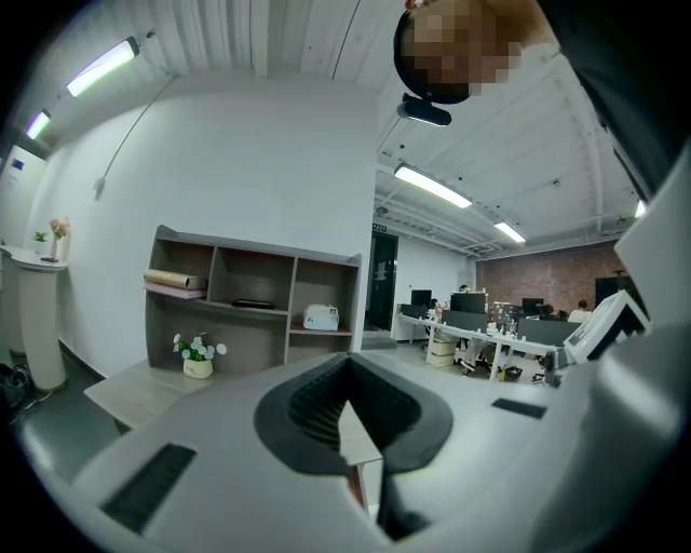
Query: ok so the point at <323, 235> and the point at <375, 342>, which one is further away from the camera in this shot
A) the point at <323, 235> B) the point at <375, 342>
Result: B
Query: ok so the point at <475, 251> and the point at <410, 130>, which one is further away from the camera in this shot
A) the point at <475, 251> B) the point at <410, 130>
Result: A
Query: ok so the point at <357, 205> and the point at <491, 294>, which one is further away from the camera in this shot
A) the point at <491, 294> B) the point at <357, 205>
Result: A
